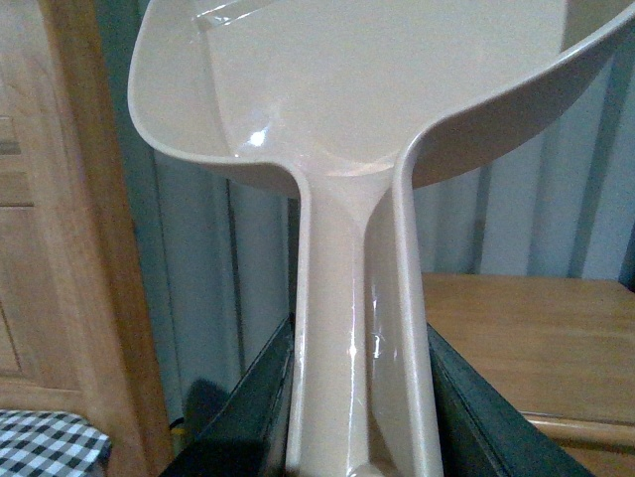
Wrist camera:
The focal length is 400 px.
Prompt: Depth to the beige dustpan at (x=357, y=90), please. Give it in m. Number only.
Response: 0.189

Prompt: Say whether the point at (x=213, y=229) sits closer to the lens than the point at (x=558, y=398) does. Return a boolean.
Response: false

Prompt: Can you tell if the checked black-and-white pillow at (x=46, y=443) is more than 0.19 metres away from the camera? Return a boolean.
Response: true

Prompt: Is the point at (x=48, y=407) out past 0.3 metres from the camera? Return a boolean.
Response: true

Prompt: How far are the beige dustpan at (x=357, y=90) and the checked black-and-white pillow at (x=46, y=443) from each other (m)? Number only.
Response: 0.482

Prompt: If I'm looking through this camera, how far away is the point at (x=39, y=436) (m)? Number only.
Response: 0.430

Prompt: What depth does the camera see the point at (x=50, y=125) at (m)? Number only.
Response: 0.355

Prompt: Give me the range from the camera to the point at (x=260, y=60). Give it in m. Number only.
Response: 0.216

